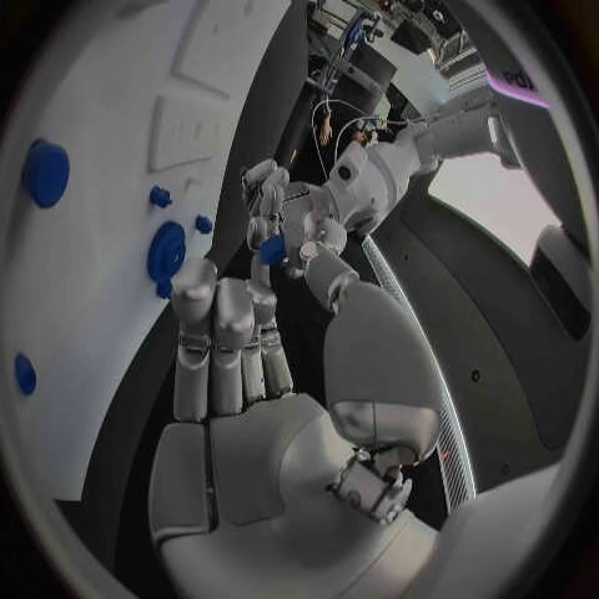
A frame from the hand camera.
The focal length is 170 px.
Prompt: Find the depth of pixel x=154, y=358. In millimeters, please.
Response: 216 millimeters

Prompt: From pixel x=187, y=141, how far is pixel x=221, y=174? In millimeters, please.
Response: 125 millimeters

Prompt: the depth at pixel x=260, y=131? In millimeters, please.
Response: 307 millimeters

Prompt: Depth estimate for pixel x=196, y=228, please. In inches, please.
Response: 8.8 inches

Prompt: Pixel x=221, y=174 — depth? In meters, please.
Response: 0.232 meters

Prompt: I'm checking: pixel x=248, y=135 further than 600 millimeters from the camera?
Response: no

